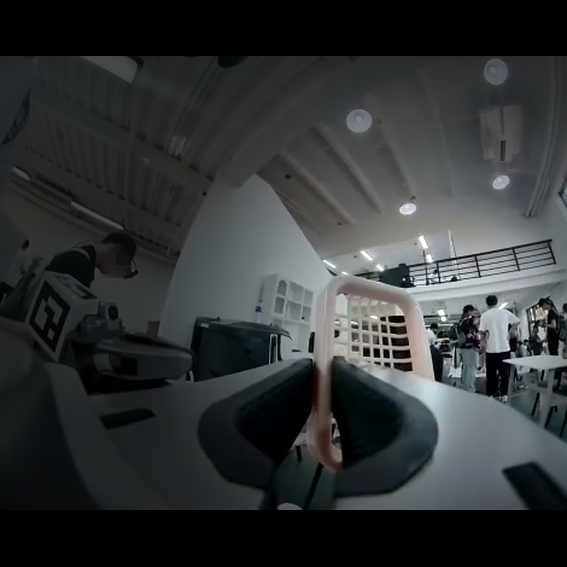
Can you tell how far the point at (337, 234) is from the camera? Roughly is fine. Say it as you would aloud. Twenty-four feet.
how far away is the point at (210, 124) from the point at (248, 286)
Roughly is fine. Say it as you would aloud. Seven feet.
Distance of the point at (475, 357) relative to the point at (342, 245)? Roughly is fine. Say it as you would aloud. Twenty feet.
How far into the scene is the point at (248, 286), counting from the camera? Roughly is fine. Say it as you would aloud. Nine feet.
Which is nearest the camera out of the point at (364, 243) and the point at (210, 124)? The point at (210, 124).
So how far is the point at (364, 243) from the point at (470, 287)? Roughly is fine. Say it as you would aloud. Thirteen feet.
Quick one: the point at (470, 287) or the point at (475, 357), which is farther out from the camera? The point at (470, 287).
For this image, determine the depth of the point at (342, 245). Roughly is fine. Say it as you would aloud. Twenty-four feet.
